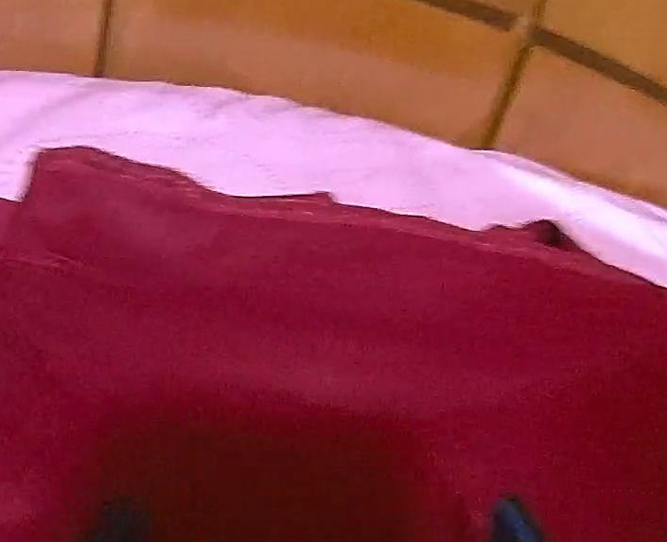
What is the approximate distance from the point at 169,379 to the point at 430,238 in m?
0.130

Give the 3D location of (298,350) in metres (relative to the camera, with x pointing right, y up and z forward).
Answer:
(-0.012, -0.027, 0.201)

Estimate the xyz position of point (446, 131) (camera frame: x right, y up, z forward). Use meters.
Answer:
(0.113, 0.143, 0.571)

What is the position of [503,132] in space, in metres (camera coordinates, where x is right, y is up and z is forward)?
(0.175, 0.146, 0.578)

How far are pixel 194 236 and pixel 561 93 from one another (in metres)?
0.474

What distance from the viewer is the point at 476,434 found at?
0.192 m

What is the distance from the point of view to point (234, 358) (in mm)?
191

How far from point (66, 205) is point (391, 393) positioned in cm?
15.1

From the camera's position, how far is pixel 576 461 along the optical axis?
193 millimetres

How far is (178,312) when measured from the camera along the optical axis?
7.93 inches

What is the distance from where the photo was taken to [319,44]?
1.678 feet

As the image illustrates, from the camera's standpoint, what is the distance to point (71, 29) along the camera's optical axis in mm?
465

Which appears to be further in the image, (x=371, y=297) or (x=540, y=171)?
(x=540, y=171)

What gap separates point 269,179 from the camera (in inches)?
13.80

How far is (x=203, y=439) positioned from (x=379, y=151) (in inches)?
12.22

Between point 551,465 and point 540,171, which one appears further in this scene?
point 540,171

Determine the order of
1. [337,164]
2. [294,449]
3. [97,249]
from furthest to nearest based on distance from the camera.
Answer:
1. [337,164]
2. [97,249]
3. [294,449]

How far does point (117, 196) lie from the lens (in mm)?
233

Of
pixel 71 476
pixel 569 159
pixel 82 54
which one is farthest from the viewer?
pixel 569 159

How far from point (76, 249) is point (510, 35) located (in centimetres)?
46.9

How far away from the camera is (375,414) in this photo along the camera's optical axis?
0.616 ft

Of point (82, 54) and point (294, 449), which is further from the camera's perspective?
point (82, 54)

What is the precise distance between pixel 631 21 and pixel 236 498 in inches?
23.61
